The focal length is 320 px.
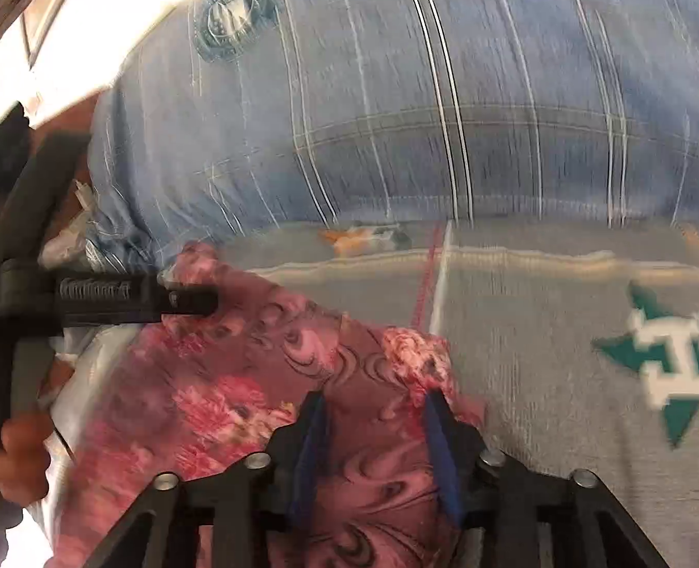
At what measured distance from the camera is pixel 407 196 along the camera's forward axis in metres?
0.32

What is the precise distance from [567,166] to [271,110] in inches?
12.78

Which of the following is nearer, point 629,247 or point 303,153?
point 629,247

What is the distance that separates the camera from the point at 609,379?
10.9cm

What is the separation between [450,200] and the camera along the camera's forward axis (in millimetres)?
305

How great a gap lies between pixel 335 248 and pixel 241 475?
25.3 cm

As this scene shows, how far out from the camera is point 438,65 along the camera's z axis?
0.24m

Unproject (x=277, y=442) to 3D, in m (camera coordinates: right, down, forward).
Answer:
(-0.022, 0.046, 0.083)

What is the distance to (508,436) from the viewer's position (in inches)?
4.33

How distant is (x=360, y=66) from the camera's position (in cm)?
27.7

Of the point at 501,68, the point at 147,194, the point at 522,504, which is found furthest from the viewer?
the point at 147,194

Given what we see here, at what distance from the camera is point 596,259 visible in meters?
0.18

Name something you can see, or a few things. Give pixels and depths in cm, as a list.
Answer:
- blue plaid quilt (419, 119): 27.3 cm

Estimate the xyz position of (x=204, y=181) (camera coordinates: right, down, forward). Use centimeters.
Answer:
(-20.4, -14.7, 39.6)

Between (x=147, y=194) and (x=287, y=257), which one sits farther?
(x=147, y=194)

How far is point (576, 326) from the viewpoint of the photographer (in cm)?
14.1

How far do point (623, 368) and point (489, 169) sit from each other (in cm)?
21.9

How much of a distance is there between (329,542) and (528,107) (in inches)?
13.05
